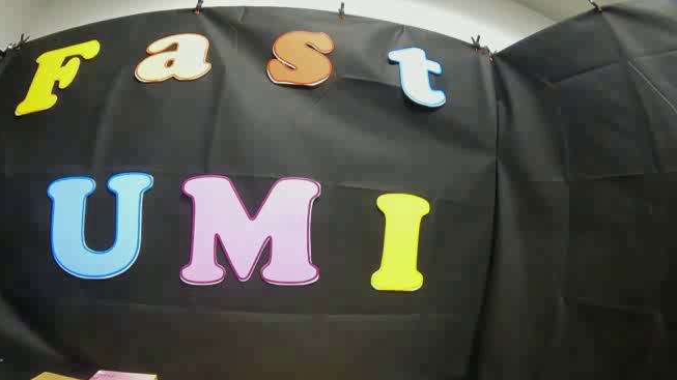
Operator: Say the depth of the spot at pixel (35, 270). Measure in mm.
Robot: 679
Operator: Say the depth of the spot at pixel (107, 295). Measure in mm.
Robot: 715
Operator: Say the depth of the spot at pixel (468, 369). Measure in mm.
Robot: 927
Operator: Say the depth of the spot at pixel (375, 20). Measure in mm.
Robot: 1076
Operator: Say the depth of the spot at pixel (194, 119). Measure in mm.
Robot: 856
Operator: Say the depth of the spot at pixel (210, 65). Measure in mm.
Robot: 897
